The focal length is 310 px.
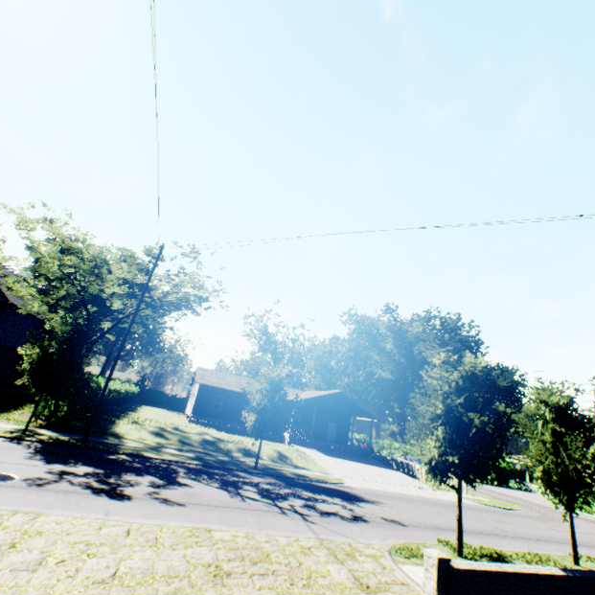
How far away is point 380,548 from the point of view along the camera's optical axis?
31.7 feet

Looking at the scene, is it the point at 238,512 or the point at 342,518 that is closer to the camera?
the point at 238,512

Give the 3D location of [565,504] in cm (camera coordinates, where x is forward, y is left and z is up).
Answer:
(1257, -1113, -863)

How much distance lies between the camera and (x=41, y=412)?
1838 cm

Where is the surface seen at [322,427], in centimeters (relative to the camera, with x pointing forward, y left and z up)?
(3902, -321, -1683)

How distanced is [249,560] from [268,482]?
9.53 metres

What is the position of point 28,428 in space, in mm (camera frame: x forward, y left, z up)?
(15434, 13533, -6670)

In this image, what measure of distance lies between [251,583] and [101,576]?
9.30 feet

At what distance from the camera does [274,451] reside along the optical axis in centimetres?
2502

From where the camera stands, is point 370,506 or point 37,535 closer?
point 37,535

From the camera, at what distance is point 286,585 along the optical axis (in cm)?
641

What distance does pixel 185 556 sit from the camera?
22.0ft

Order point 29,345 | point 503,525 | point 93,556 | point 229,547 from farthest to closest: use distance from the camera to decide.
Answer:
point 503,525 → point 29,345 → point 229,547 → point 93,556

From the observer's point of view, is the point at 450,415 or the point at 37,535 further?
the point at 450,415

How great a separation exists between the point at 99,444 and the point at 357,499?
14.1 metres

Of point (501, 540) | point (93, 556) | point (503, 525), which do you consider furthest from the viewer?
point (503, 525)

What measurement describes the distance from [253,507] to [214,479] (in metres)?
3.83

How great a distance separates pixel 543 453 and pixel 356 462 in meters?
19.9

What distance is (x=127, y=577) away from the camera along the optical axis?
5634mm

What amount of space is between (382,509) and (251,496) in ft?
22.9

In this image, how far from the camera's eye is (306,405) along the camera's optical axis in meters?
37.8

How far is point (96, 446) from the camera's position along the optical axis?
51.8 feet

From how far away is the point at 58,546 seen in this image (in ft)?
20.0
